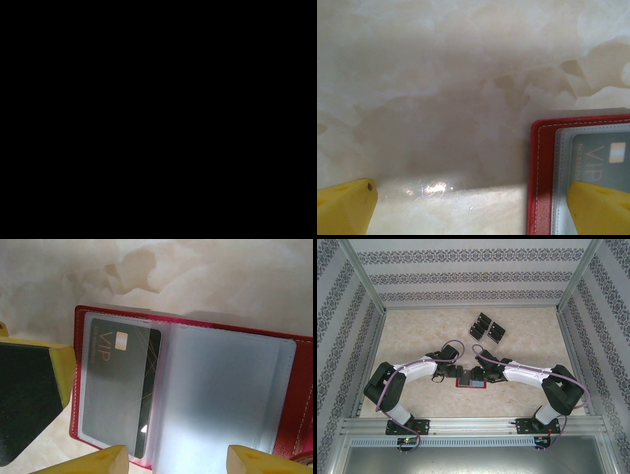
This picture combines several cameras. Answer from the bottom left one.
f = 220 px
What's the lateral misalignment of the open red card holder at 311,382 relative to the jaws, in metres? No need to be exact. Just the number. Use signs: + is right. +0.06
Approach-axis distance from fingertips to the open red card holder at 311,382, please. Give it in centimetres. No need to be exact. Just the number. 2
